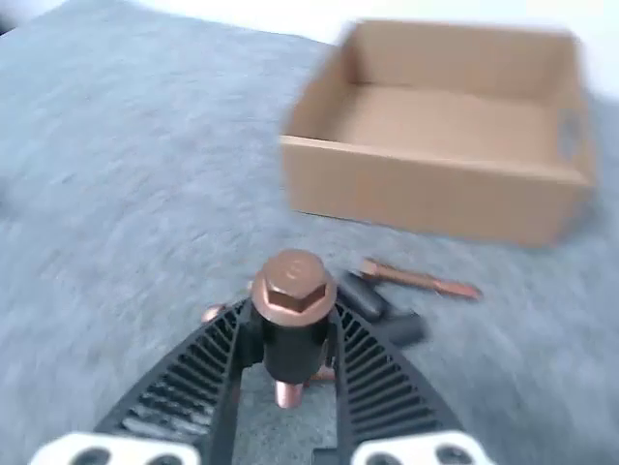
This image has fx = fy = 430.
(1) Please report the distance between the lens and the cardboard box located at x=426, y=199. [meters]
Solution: 0.284 meters.
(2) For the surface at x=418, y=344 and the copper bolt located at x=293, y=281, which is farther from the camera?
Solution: The surface at x=418, y=344.
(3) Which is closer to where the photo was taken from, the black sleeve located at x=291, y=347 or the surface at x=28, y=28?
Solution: The black sleeve located at x=291, y=347.
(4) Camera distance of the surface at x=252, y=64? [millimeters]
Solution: 483 millimeters.
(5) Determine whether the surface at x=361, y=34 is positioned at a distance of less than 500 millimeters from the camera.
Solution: Yep.
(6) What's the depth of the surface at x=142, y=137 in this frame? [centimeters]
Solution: 41.1 centimeters.
